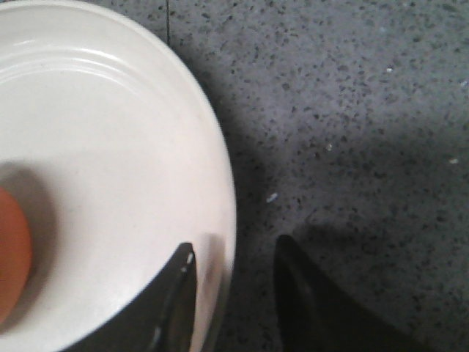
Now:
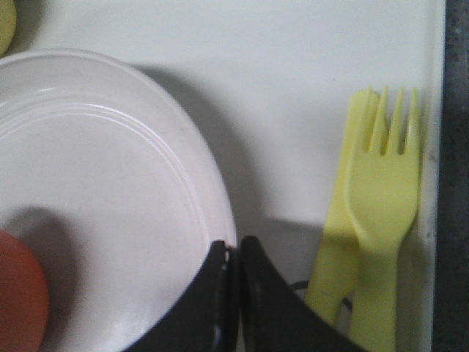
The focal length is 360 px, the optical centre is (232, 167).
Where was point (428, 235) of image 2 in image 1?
out of view
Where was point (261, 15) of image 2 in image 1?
out of view
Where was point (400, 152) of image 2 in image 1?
out of view
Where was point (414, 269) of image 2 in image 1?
out of view
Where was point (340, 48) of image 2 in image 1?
out of view
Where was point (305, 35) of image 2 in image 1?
out of view
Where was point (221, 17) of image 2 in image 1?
out of view
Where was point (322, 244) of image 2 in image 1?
out of view
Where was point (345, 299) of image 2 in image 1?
out of view
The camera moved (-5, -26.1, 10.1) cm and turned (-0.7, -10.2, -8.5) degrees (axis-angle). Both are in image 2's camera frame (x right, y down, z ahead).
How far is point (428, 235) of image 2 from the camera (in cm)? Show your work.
Match in image 1: out of view, so can't triangulate
Depth ≈ 11.6 cm
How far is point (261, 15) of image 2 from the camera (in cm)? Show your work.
Match in image 1: out of view, so can't triangulate
Depth ≈ 17.3 cm
